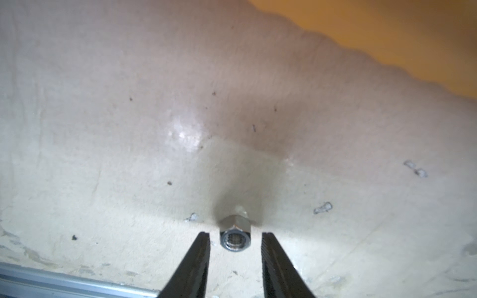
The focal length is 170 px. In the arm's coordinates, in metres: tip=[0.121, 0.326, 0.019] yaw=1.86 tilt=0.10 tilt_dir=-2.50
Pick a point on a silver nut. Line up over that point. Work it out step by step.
Silver nut: pixel (236, 228)
Spot straight below the gripper: (236, 235)
Error right in the picture ≈ 0.000 m
Error up in the picture ≈ 0.005 m
Picture right, in the arm's axes = (cos(yaw), sin(yaw)) = (cos(1.86), sin(1.86)) = (-0.285, 0.958)
Picture up, in the arm's axes = (-sin(yaw), cos(yaw)) = (-0.958, -0.285)
Move = error right × picture right + error up × picture up = 0.000 × (-0.285, 0.958) + 0.005 × (-0.958, -0.285) = (-0.005, -0.001) m
Goal = tip + move = (0.121, 0.326) + (-0.005, -0.001) = (0.116, 0.325) m
Length of the move = √((-0.005)² + (-0.001)²) = 0.005 m
Lined up already (within 0.02 m)? 0.005 < 0.02, so yes
